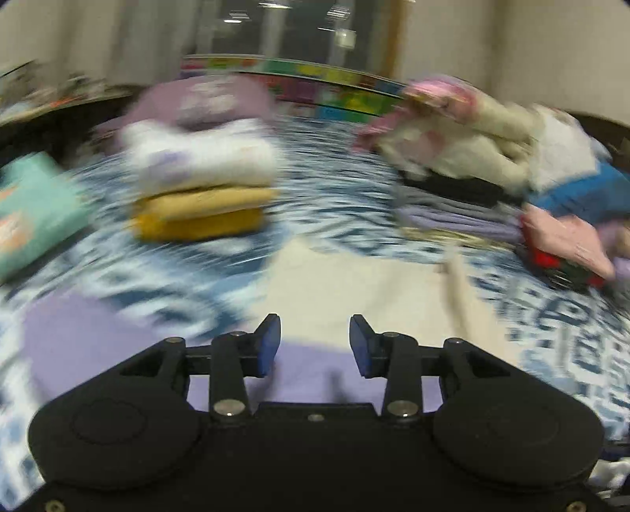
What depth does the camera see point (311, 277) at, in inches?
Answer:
13.6
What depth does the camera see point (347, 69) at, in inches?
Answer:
58.5
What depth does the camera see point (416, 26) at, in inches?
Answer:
54.0
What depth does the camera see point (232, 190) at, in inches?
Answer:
14.2
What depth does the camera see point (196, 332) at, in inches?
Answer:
9.4
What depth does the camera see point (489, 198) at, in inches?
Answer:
19.7
